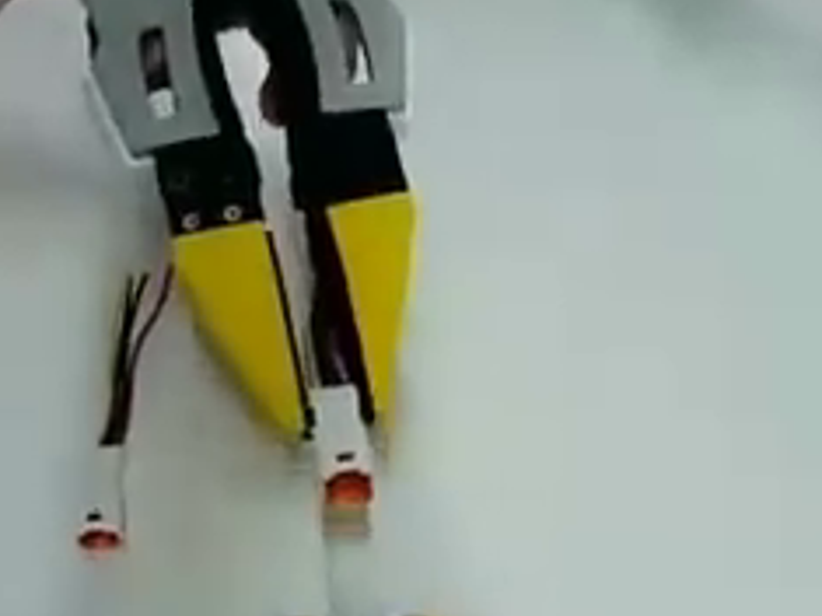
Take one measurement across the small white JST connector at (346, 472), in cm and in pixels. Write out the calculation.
Physical size ≈ 3.2 cm
Edge pixels: (334, 390), (354, 525)
Size in pixels = √((354 - 334)² + (525 - 390)²) = 136 px
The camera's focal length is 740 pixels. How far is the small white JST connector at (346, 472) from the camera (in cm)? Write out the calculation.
Distance = focal length · physical size / size in pixels = 740 · 3.2 / 136 = 17.4 cm
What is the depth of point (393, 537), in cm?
15.8
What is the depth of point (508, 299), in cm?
22.1
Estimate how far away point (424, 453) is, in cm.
17.6
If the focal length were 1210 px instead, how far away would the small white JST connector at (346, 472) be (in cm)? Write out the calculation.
Distance = focal length · physical size / size in pixels = 1210 · 3.2 / 136 = 28.5 cm
